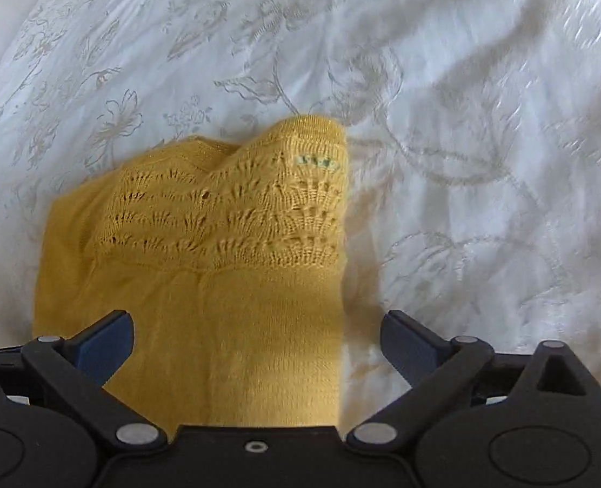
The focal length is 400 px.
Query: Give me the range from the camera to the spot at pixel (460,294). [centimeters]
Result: around 13.5 centimeters
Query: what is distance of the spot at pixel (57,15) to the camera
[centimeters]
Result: around 52.7 centimeters
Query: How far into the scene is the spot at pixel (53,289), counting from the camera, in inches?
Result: around 9.0 inches
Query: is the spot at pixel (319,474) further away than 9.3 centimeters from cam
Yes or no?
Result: no
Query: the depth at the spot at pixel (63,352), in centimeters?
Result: around 8.8 centimeters
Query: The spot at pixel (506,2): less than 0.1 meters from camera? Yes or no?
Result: no
